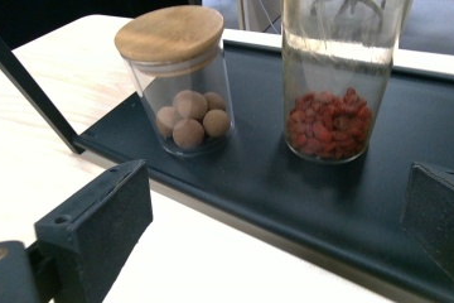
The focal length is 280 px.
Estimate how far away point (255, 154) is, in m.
0.211
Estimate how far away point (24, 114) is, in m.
0.289
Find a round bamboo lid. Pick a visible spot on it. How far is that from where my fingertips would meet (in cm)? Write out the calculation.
Where the fingertips would meet: pixel (271, 167), depth ≈ 11.2 cm
Round bamboo lid: pixel (168, 37), depth ≈ 16.0 cm
Ahead = object depth − fingertip depth = 16.0 − 11.2 = 4.8 cm
Right of the fingertips ≈ -5.6 cm
Down from the fingertips ≈ -7.3 cm
Distance = √(ahead² + right² + down²) = √(4.8² + (-5.6)² + (-7.3)²) = 10.4 cm
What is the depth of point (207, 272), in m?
0.159
